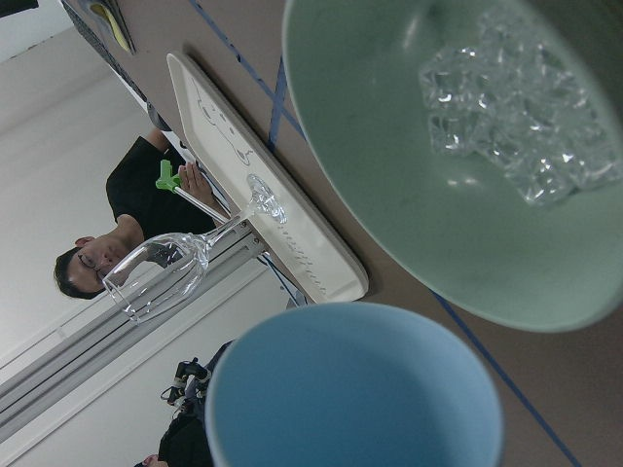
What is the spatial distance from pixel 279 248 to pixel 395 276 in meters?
0.271

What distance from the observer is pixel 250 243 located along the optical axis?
0.703 m

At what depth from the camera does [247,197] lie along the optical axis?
60.8cm

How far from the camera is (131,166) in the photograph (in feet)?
5.458

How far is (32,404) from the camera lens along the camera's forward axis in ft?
1.985

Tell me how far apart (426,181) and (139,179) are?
63.43 inches

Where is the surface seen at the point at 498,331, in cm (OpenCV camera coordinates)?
(12.1, 6.2, 29.3)

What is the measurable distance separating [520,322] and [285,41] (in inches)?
5.06

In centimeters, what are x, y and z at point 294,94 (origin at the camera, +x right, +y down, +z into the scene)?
(-0.7, -5.6, 18.1)

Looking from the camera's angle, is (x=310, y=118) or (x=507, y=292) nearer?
(x=507, y=292)

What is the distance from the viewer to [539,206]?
169 mm

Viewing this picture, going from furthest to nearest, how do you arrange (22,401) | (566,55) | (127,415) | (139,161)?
(127,415) → (139,161) → (22,401) → (566,55)

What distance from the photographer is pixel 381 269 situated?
39.3 centimetres

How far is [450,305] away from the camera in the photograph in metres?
0.328

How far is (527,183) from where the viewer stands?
170 millimetres

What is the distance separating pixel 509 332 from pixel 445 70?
0.590 ft

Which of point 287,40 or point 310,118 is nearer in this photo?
point 287,40

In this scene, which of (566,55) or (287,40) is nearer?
(566,55)

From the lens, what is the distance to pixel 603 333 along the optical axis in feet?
0.702

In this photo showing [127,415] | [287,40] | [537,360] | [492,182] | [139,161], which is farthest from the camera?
[127,415]

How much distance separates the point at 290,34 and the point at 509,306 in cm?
12.5

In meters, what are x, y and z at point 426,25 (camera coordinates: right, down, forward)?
(0.042, -0.078, 0.167)

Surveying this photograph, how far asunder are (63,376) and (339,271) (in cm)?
42.3
